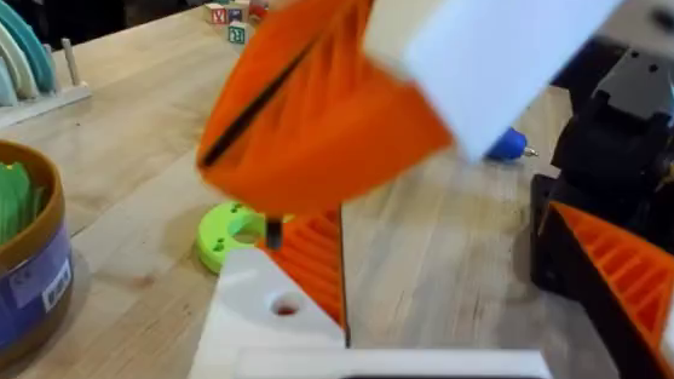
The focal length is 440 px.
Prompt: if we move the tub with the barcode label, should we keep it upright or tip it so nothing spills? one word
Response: Upright

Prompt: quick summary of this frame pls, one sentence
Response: Orange ribbed gripper fingers with white mounts fill the foreground above a wooden table holding a lime-green ring, a labelled tub, a rack of plates, letter blocks and a blue tool with a metal tip.

Prompt: the bucket seen at column 13, row 298 vs the lime-green disc seen at column 231, row 233, which is further away
Response: lime-green disc

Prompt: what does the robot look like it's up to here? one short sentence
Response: It seems to be reaching toward the lime-green ring on the table.

